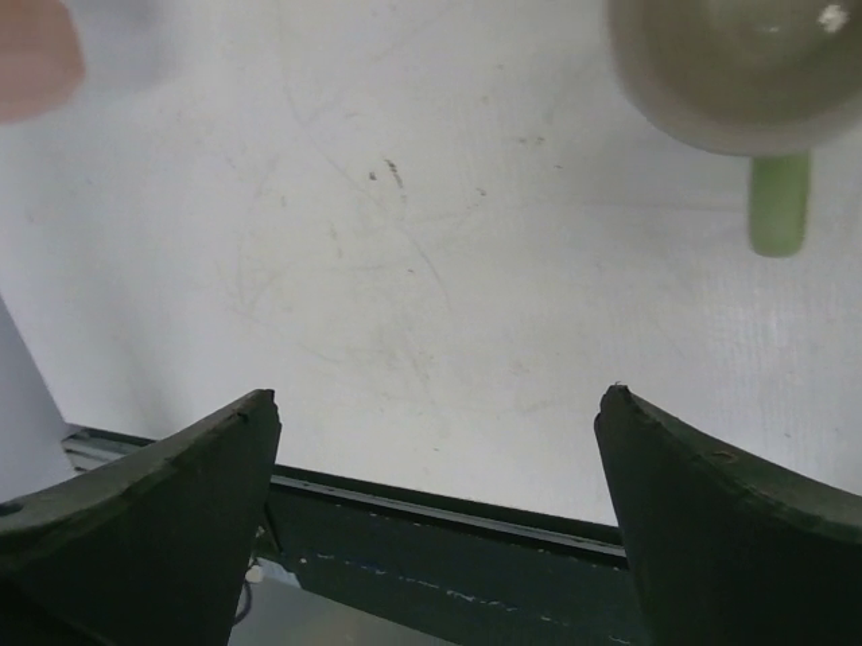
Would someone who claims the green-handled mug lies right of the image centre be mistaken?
no
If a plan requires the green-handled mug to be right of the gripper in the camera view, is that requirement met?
yes
